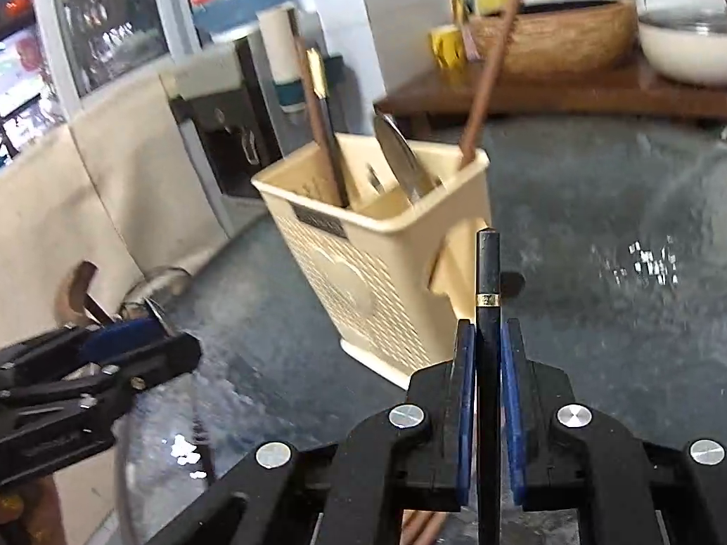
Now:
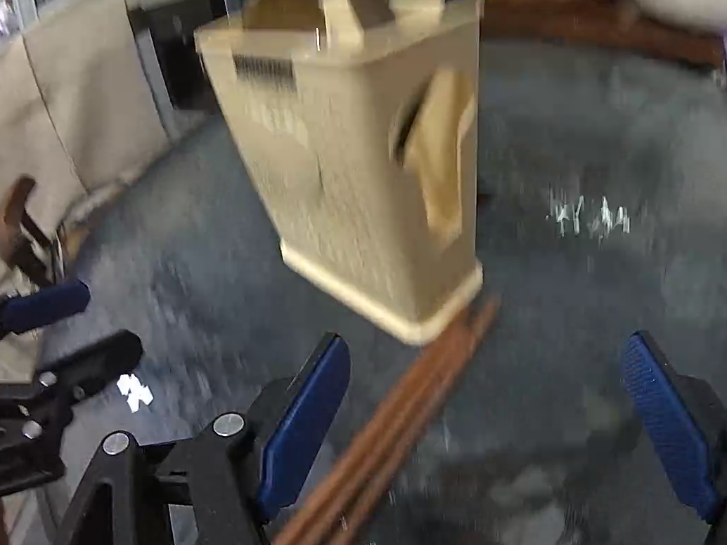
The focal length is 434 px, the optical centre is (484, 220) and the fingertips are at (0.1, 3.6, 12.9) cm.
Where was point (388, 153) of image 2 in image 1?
[423, 284]
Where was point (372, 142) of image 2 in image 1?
[410, 279]
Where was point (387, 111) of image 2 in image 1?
[420, 257]
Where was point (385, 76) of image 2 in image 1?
[416, 232]
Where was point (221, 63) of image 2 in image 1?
[280, 202]
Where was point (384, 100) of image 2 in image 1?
[417, 249]
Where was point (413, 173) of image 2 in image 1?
[443, 293]
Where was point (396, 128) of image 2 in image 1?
[428, 264]
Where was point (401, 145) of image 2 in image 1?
[432, 274]
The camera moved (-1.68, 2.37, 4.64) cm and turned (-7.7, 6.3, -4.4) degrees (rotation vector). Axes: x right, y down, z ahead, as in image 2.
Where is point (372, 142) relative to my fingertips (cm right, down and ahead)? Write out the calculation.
In image 1: (410, 279)
Lens distortion: small
Corrected for the turn = (410, 279) rotated by (7.7, -6.3, 4.4) degrees = (358, 213)
Shift in y = 213 - 142 = 71 px
Pixels from centre = 213 - 220 = -7 px
Depth = (focal length × move down - pixels from centre × move ahead) / shift = (434 × 2.37 - (-7) × 4.64) / 71 = (1028.58 - (-32.48)) / 71 = 1061.06 / 71 = 14.9 cm
Right of the camera ≈ -4.0 cm
Down from the camera ≈ -2.8 cm
From the fingertips = (right, down, depth) - fingertips = (-4.0, -2.8, 14.9) - (0.1, 3.6, 12.9) = (-4.1, -6.4, 2.0) cm
Between the fingers? no
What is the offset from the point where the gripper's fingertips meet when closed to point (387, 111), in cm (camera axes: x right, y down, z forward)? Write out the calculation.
In image 1: (420, 257)
Lens distortion: small
Corrected for the turn = (420, 257) rotated by (7.7, -6.3, 4.4) degrees = (370, 192)
Shift in y = 192 - 111 = 81 px
Pixels from centre = 192 - 220 = -28 px
Depth = (focal length × move down - pixels from centre × move ahead) / shift = (434 × 2.37 - (-28) × 4.64) / 81 = (1028.58 - (-129.92)) / 81 = 1158.5 / 81 = 14.3 cm
Right of the camera ≈ -3.3 cm
Down from the camera ≈ -3.8 cm
From the fingertips = (right, down, depth) - fingertips = (-3.3, -3.8, 14.3) - (0.1, 3.6, 12.9) = (-3.4, -7.4, 1.4) cm
Between the fingers? no
